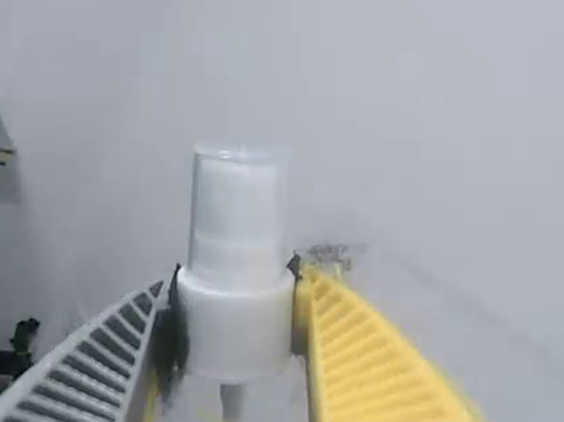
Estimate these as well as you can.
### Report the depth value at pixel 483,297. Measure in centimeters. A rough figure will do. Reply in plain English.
The estimated depth of pixel 483,297 from the camera is 51 centimeters.

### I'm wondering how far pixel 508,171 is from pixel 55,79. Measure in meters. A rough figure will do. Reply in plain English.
The vector from pixel 55,79 to pixel 508,171 has a length of 0.71 meters.

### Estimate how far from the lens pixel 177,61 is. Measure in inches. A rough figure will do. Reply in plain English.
Pixel 177,61 sits 33 inches from the camera.

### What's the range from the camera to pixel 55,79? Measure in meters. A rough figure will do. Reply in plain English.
Pixel 55,79 appears at a camera distance of 0.94 meters.

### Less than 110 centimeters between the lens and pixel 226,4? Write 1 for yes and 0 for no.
1

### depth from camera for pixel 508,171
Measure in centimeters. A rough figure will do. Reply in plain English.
Seen from the camera, pixel 508,171 lies at a depth of 51 centimeters.

